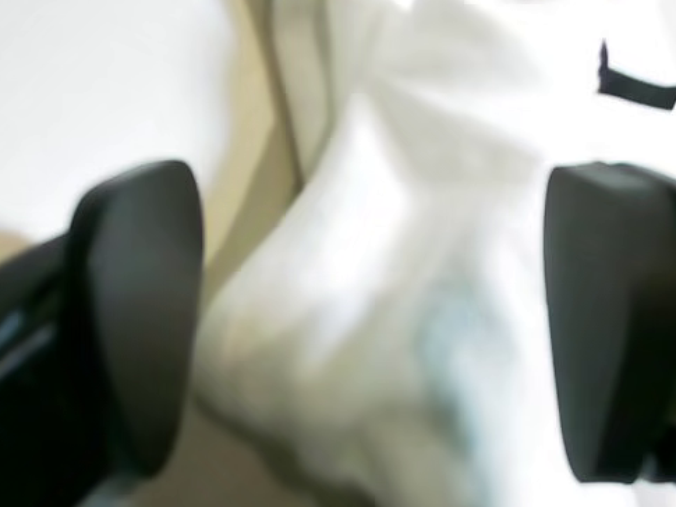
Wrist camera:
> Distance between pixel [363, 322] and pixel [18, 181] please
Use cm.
6.2 cm
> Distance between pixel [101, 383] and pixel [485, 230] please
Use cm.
7.2 cm
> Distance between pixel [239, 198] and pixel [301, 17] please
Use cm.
4.6 cm
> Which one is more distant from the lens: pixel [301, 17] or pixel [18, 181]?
Pixel [301, 17]
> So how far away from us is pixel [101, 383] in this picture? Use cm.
8.6 cm
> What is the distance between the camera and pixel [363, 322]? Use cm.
12.7 cm
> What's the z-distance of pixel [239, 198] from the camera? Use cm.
15.9 cm
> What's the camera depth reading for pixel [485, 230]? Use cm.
13.2 cm
